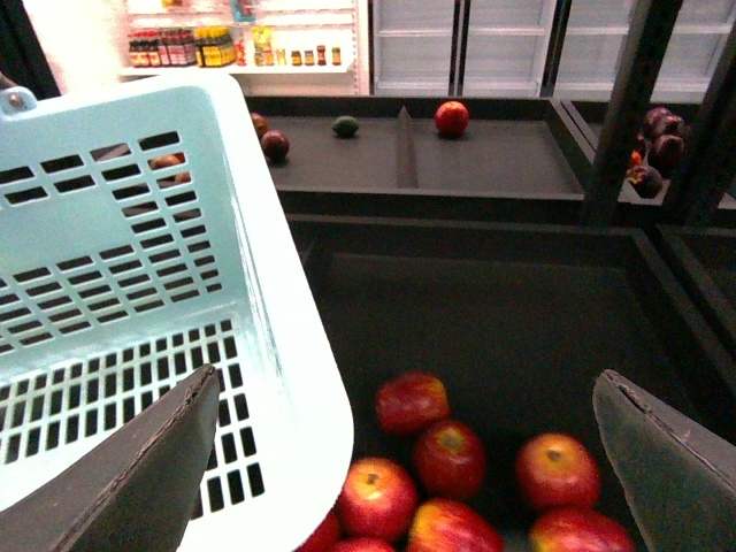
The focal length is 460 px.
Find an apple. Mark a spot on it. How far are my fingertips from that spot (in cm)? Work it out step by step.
Where the fingertips would meet: at (404, 384), depth ≈ 10.0 cm
Apple: at (449, 459), depth ≈ 46.6 cm
Ahead = object depth − fingertip depth = 46.6 − 10.0 = 36.6 cm
Right of the fingertips ≈ 7.4 cm
Down from the fingertips ≈ 15.9 cm
Total distance = √(ahead² + right² + down²) = √(36.6² + 7.4² + 15.9²) = 40.6 cm
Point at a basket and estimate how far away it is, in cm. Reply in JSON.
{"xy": [144, 275], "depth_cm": 36.6}
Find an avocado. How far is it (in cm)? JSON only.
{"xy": [349, 123], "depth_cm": 105.9}
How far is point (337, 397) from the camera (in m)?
0.15
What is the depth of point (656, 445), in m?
0.08
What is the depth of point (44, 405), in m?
0.37
